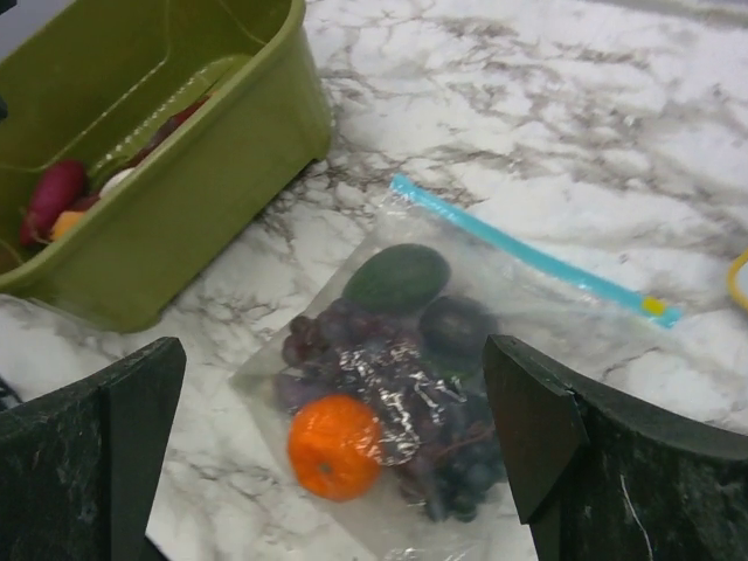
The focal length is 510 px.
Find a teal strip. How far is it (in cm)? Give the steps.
Position in the image: (455, 215)
Endpoints: (392, 184), (675, 322)
Size in pixels = √((675 - 392)² + (322 - 184)²) = 315 px
Actual size ≈ 28.0 cm
Distance from the camera = focal length · actual size / size in pixels = 510 · 28.0 / 315 = 45.3 cm
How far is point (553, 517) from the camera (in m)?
0.102
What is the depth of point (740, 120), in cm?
45.3
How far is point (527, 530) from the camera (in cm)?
36.0
